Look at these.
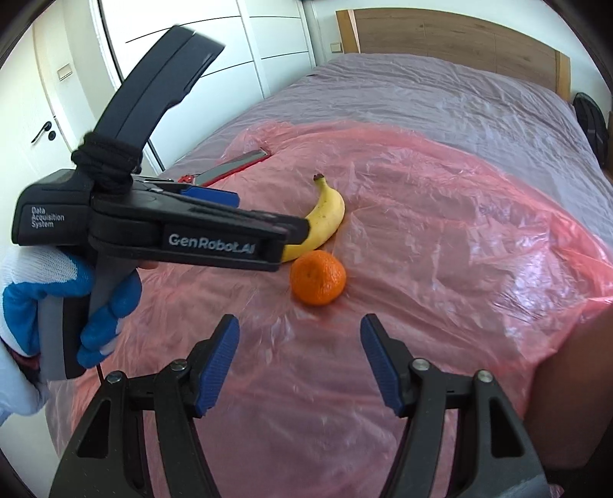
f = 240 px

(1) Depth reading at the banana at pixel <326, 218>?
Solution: 23 cm
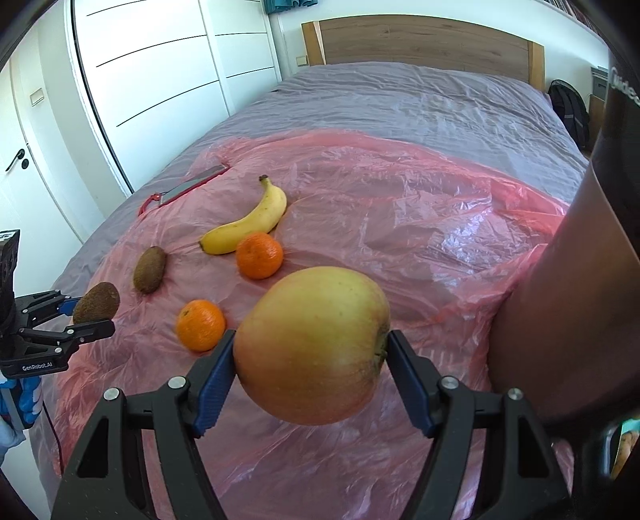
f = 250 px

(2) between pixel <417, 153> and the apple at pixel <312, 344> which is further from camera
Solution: pixel <417, 153>
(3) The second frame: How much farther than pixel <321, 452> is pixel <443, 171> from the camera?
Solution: 14 cm
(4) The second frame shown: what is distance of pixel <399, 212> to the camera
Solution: 23 cm
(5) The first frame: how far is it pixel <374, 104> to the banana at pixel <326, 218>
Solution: 46 cm
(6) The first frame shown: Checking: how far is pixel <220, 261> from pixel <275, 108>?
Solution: 70 cm
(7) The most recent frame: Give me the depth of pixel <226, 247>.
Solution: 26 cm
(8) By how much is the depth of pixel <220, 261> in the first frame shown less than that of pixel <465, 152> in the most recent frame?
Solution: 25 cm
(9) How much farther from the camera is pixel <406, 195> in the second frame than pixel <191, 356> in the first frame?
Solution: 16 cm
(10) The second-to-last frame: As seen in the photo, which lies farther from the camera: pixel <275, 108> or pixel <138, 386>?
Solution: pixel <275, 108>
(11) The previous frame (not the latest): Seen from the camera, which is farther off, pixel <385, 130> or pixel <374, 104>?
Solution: pixel <374, 104>
